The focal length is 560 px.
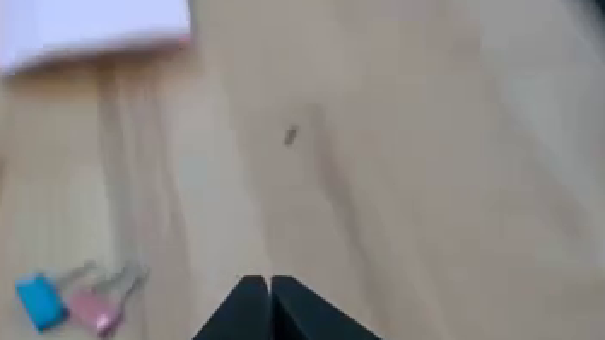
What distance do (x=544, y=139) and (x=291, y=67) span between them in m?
0.09

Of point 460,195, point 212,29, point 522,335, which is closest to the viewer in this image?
point 522,335

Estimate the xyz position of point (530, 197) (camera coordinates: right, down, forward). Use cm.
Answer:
(7.0, 0.9, 18.7)

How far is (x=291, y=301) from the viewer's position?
0.299ft

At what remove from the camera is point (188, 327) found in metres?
0.16

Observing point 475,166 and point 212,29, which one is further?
point 212,29

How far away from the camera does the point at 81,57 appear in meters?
0.21

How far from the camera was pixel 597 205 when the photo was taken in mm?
187

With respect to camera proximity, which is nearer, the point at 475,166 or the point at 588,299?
the point at 588,299

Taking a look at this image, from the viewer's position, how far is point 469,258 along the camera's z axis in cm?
17.4

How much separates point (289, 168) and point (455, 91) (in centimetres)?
6.8

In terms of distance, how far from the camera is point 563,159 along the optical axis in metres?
0.20

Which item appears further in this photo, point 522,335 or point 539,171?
point 539,171

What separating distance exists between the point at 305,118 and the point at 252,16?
5.5 cm

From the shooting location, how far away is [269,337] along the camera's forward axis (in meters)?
0.08

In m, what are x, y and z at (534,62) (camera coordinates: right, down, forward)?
(0.082, -0.039, 0.219)

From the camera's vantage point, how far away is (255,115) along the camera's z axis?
19.8cm

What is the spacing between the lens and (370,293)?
0.17 metres

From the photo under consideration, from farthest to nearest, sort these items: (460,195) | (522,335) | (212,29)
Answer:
(212,29) > (460,195) > (522,335)

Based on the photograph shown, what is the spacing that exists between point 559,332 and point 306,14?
142 mm

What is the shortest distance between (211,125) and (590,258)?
125mm

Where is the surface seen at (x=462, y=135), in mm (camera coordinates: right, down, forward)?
(53, -11, 199)

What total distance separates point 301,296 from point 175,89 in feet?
0.42
